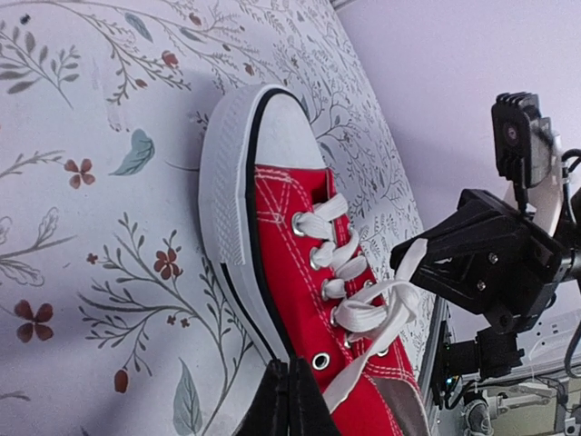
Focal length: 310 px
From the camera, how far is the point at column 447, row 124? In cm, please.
57.4

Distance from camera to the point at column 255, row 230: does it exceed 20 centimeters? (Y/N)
N

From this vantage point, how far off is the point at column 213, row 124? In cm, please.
12.5

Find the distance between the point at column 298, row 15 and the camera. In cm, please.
35.7

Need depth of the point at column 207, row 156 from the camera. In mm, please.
120

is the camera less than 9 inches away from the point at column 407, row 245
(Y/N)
Y

